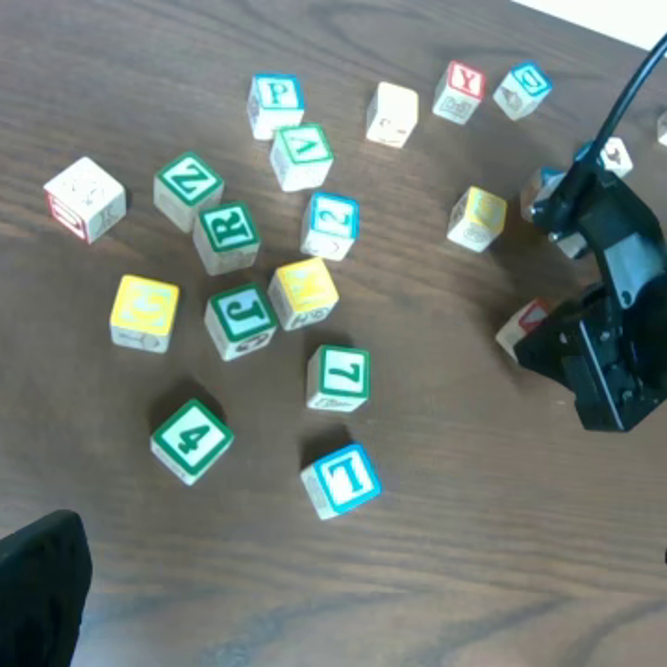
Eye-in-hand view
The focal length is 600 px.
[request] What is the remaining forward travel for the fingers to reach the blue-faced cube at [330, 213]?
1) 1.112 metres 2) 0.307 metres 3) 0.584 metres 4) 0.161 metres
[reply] 2
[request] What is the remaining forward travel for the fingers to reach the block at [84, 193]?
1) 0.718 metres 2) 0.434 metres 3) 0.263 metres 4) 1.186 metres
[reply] 3
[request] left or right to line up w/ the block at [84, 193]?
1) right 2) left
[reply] 2
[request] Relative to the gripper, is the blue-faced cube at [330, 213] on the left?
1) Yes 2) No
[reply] 1
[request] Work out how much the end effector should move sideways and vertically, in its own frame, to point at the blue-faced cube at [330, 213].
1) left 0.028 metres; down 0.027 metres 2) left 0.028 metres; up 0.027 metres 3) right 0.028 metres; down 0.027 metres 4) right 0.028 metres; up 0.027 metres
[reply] 1
